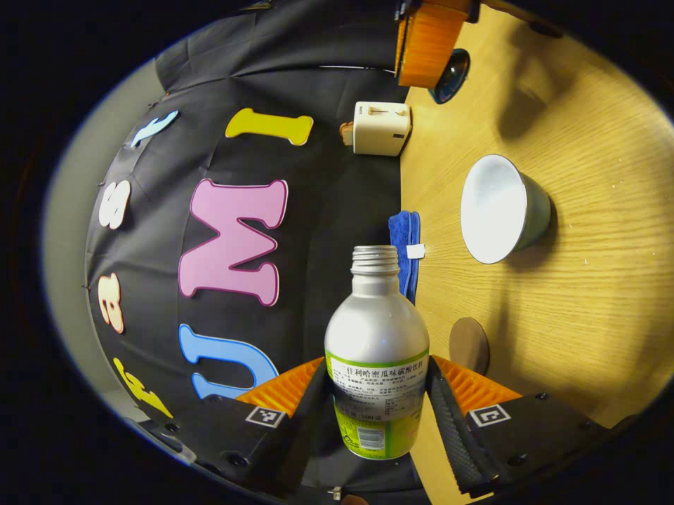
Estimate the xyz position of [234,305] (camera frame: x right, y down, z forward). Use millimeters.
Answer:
(-252, 139, 487)

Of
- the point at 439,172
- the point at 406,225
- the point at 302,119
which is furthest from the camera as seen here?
the point at 302,119

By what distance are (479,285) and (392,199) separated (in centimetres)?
44.6

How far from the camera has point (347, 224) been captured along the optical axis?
559 millimetres

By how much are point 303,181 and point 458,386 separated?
0.588 metres

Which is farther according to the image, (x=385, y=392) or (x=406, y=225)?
(x=406, y=225)

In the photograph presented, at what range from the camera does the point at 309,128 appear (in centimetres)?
59.9

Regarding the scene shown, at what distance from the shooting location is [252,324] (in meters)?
0.479

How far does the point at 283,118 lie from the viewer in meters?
0.603

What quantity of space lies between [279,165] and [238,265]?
322 millimetres

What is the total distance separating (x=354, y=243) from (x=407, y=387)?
0.466 metres

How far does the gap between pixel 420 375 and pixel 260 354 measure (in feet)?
1.538

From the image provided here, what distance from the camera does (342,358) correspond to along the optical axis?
10.3 centimetres

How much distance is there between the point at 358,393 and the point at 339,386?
0.043ft

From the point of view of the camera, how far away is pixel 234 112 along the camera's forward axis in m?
0.590

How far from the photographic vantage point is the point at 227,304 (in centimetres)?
48.7

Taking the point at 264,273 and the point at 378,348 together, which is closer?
the point at 378,348

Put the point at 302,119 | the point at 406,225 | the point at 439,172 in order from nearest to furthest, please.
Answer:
the point at 439,172 → the point at 406,225 → the point at 302,119

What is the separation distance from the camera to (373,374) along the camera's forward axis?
0.095 metres

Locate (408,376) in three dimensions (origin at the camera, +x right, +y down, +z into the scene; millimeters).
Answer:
(34, 74, 95)

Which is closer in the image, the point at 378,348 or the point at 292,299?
the point at 378,348

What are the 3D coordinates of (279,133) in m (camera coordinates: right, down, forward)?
(-0.197, -0.415, 0.595)

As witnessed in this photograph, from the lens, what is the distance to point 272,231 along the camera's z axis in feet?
1.722
